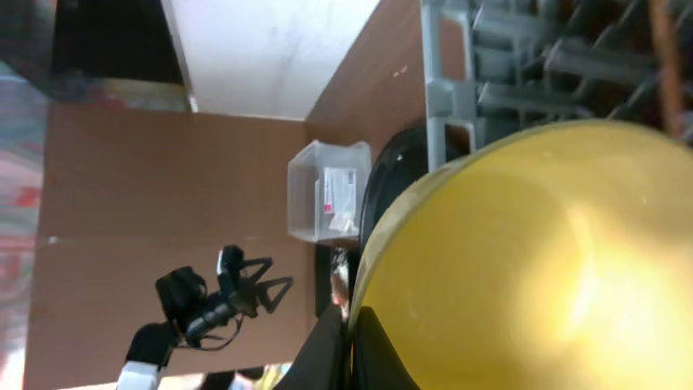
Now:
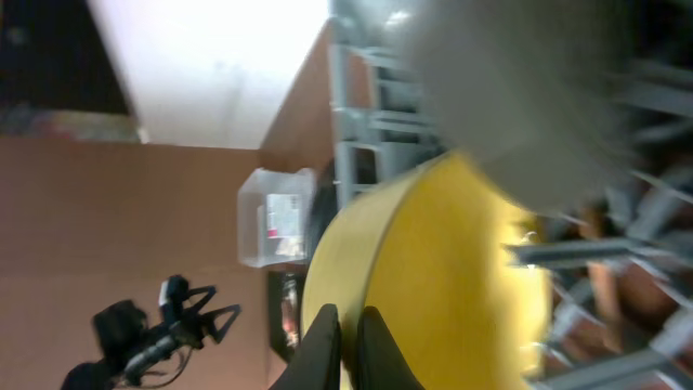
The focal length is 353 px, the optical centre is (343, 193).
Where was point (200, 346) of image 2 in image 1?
[255, 314]
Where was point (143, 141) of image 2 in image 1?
[194, 110]
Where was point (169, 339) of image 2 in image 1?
[226, 306]
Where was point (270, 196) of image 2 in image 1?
[326, 170]
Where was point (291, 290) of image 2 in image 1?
[341, 265]
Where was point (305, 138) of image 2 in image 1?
[361, 109]
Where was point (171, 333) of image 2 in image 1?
[229, 301]
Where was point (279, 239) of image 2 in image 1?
[333, 214]
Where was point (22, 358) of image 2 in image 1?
[93, 311]
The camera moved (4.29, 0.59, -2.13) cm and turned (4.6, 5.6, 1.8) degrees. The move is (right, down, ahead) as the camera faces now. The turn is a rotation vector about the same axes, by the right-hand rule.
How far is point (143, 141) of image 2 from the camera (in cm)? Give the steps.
In image 1: (194, 110)
Lens distortion: small
Without the rotation = (194, 110) rotated by (-4.6, -5.6, -1.8) degrees = (152, 142)
Shift in x = 152 - 143 = 9 px, too small to triangulate
Estimated depth ≈ 110.4 cm
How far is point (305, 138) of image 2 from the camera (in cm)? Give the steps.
In image 1: (361, 109)
Lens distortion: small
Without the rotation = (361, 109) rotated by (-4.6, -5.6, -1.8) degrees = (324, 138)
Shift in x = 324 - 305 = 19 px
Pixels from centre = 324 - 343 = -19 px
Depth = (focal length * move right - pixels from centre * move ahead) / shift = (353 * 4.29 - (-19) * (-2.13)) / 19 = (1514.37 - 40.47) / 19 = 1473.9 / 19 = 77.6 cm
